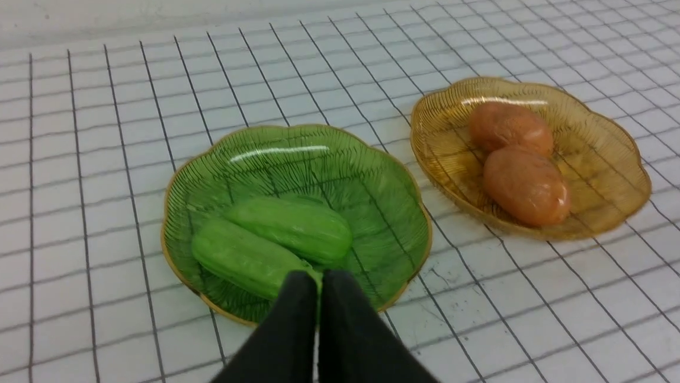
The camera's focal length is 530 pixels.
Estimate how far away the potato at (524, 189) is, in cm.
51.4
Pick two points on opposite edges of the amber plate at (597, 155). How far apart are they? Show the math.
Real size ≈ 24.7 cm
Opposite edges: (411, 143), (648, 177)
Size in pixels = √((648 - 411)² + (177 - 143)²) = 239 px
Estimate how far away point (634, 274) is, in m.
0.51
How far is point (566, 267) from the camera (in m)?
0.52
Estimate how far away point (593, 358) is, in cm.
44.8
